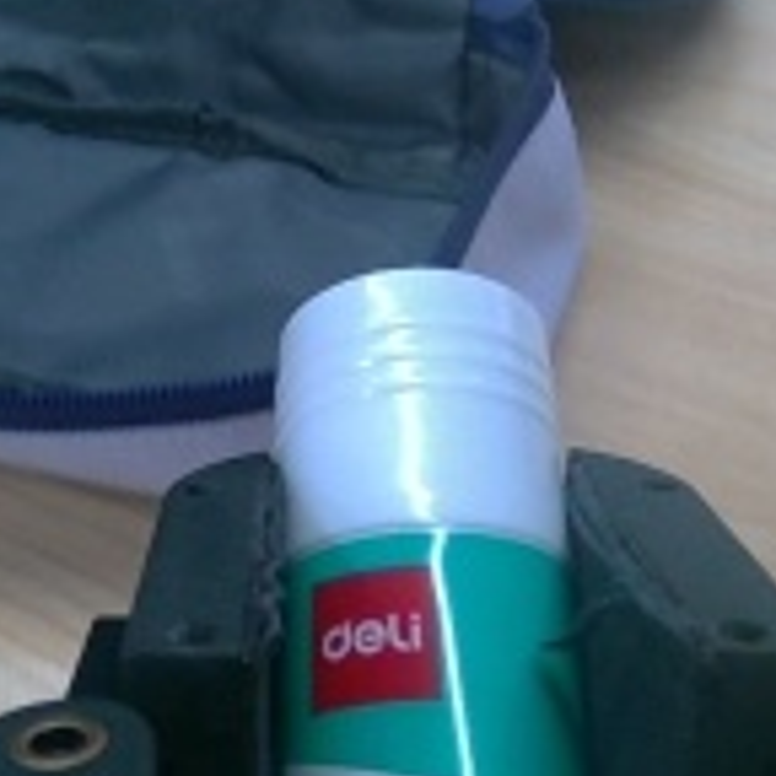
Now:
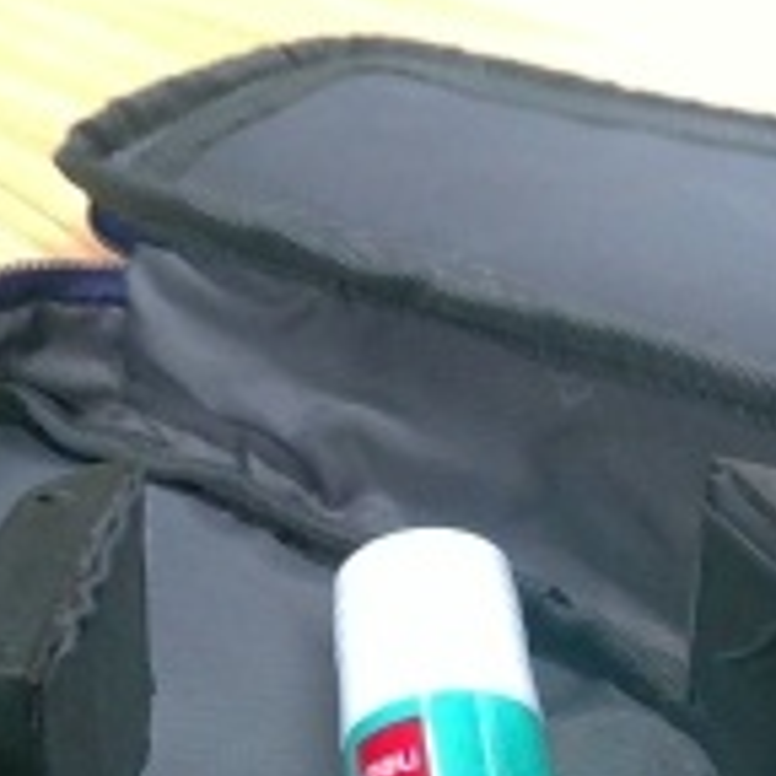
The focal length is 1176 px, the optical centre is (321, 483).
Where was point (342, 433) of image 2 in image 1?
[82, 62]
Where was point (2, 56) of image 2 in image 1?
out of view
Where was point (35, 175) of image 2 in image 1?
out of view
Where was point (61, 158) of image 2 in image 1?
out of view
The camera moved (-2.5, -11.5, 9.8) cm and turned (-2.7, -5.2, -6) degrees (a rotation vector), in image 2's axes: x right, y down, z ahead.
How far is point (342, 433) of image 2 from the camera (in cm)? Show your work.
In image 1: (82, 62)
Lens distortion: small
Corrected for the turn = (82, 62) rotated by (2.7, 5.2, 6) degrees = (236, -13)
Parallax in y = -13 − 433 = -446 px
Pixels from centre = -13 − 483 = -496 px
Depth = (focal length × move down − pixels from centre × move ahead) / parallax = (1176 × (-11.5) − (-496) × 9.8) / (-446) = (-13524 − (-4860.8)) / (-446) = -8663.2 / (-446) = 19.4 cm
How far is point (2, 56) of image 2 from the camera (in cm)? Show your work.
In image 1: out of view, so can't triangulate
Depth by eye ≈ 31.5 cm
